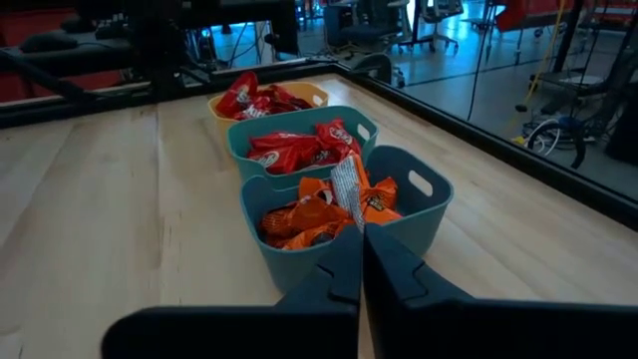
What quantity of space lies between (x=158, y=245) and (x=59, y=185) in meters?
0.200

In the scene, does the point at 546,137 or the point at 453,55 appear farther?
the point at 453,55

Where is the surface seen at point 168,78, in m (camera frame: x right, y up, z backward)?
(-0.298, 0.201, -0.630)

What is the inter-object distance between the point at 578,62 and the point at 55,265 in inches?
168.11

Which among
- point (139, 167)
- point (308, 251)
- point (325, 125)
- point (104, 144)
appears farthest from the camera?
point (104, 144)

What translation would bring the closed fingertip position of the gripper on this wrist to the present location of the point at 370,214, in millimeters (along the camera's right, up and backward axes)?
(25, -6, -130)

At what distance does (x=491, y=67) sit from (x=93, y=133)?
4010 millimetres

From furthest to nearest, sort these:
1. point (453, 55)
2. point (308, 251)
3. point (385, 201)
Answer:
point (453, 55) → point (385, 201) → point (308, 251)

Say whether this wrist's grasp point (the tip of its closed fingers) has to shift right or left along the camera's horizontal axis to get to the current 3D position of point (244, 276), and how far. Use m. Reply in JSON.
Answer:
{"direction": "left", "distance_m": 0.072}

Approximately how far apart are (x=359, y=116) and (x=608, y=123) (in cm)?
276.3

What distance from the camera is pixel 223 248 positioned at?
0.287 metres

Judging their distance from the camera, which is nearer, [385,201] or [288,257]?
[288,257]

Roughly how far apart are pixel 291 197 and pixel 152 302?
136mm

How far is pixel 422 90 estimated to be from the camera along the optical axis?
10.156ft

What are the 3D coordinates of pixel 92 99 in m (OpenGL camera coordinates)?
(-0.434, 0.155, -0.608)

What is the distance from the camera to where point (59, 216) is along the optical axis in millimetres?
337

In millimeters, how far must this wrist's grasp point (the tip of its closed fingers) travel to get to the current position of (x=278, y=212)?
174

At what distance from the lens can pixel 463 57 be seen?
3946mm

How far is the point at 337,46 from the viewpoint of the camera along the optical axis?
3834mm

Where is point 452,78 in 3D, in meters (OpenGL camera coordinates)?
(1.357, 1.074, -3.375)

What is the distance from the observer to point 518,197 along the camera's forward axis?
0.326 meters

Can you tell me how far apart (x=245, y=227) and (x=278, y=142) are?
0.318 ft

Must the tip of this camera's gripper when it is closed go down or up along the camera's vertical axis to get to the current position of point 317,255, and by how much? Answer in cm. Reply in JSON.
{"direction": "down", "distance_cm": 2.9}

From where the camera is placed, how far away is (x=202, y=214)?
328 millimetres

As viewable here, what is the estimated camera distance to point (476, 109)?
8.890ft

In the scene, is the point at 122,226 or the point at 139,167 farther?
the point at 139,167

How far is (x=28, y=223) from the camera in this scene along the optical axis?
0.330m
